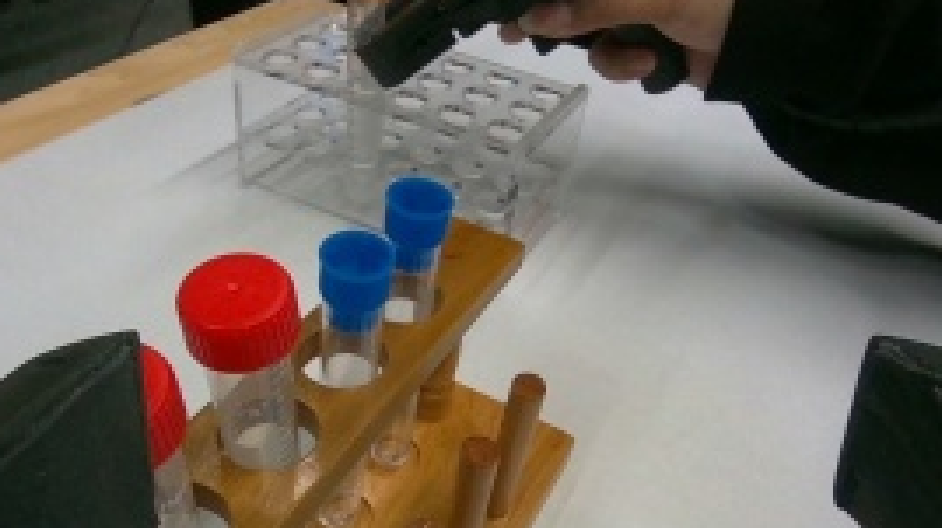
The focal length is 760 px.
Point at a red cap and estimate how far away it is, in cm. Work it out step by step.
Pixel: (236, 295)
Endpoints: (226, 255), (249, 368)
Size in pixels = sqrt((249 - 226)^2 + (368 - 255)^2) = 115 px
Actual size: about 2.1 cm
Depth = focal length * actual size / size in pixels = 760 * 2.1 / 115 = 13.9 cm
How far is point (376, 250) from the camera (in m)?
0.17
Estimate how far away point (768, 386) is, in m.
0.32
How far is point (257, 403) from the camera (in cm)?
14.4
